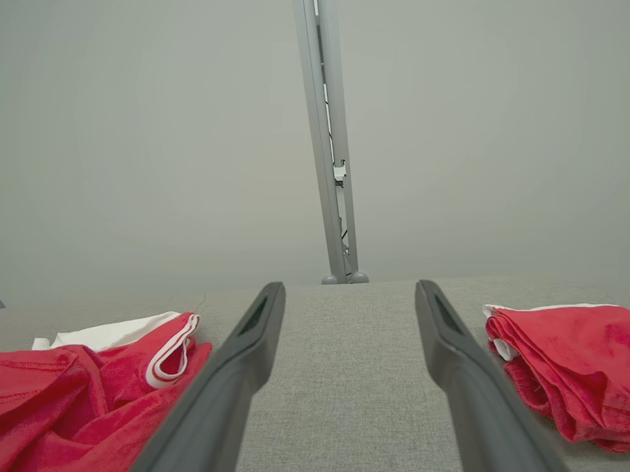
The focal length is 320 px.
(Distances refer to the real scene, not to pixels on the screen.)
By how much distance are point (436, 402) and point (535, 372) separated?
0.242ft

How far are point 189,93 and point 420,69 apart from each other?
0.45 m

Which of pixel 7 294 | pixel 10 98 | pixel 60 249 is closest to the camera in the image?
pixel 10 98

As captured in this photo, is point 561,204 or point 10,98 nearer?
point 561,204

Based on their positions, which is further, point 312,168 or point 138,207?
point 138,207

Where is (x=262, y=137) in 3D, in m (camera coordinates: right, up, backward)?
(-0.107, 0.199, -0.663)

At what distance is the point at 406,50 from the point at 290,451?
627 millimetres

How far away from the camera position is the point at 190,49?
0.62 meters

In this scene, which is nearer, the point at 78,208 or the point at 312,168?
the point at 312,168

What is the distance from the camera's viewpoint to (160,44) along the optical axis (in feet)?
2.04

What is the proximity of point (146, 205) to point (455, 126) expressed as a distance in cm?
67.9

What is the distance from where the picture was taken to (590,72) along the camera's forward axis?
52.8cm

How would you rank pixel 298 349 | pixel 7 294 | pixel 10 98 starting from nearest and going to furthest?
pixel 298 349 → pixel 10 98 → pixel 7 294

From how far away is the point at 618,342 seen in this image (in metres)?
0.23

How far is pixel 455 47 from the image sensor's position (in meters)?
0.56

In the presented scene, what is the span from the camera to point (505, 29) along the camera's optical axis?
0.53m

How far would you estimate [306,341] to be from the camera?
0.33 meters

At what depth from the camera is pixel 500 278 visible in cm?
41.8

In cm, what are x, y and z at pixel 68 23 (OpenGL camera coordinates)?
(-47.0, 40.6, -62.8)

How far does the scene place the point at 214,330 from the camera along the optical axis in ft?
1.24

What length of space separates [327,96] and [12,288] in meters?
0.96

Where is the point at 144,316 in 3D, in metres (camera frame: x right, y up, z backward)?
(-0.223, -0.106, -0.443)

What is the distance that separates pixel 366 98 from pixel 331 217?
25.3cm
